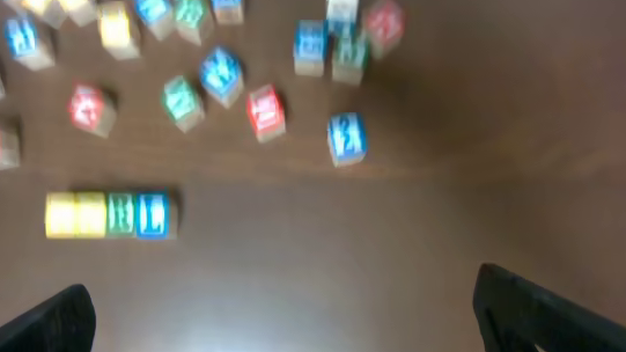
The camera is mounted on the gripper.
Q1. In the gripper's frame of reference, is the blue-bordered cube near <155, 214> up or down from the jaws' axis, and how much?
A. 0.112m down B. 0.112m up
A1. A.

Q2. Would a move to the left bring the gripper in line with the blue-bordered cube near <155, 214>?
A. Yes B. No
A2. A.

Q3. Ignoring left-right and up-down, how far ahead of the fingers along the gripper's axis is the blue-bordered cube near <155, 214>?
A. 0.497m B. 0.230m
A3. B.

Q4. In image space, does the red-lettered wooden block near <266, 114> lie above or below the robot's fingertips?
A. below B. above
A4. B.

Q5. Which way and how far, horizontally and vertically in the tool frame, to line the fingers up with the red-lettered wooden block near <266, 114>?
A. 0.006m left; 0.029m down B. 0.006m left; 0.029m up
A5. A.

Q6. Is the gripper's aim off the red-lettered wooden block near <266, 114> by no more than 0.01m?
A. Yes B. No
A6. B.

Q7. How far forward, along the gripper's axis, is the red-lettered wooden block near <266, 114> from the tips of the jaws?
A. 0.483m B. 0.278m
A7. B.

